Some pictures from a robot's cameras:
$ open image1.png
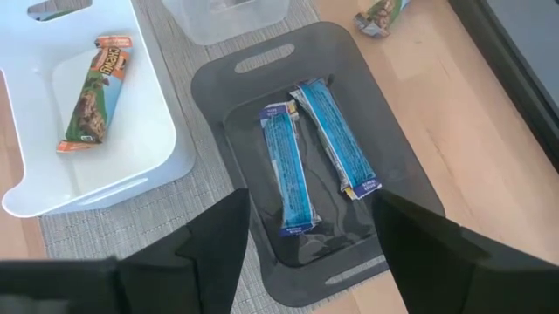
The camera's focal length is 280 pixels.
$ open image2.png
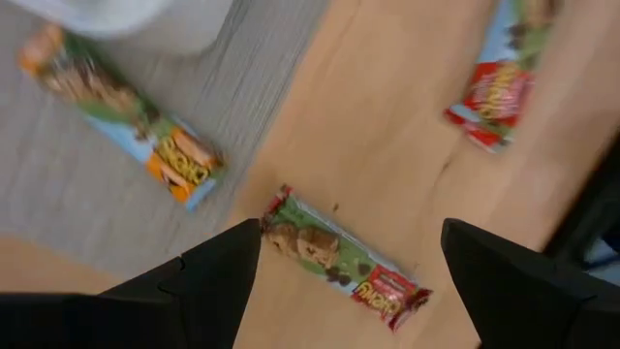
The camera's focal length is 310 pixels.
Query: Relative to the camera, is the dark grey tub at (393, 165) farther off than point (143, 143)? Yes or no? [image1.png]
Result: No
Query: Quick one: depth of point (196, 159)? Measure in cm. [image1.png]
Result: That's 29.7cm.
